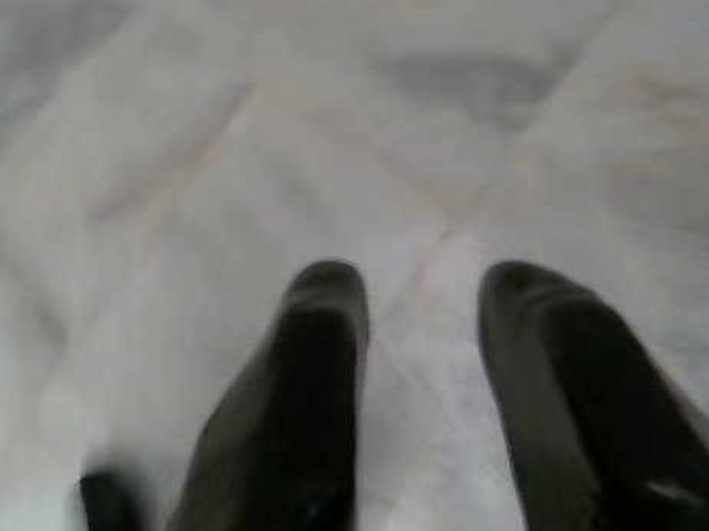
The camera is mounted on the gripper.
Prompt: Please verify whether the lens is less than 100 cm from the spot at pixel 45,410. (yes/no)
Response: Yes.

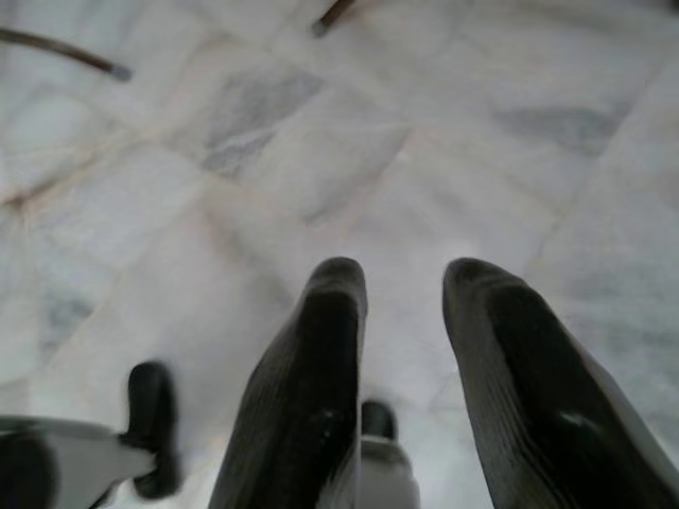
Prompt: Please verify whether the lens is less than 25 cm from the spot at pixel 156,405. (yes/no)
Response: No.

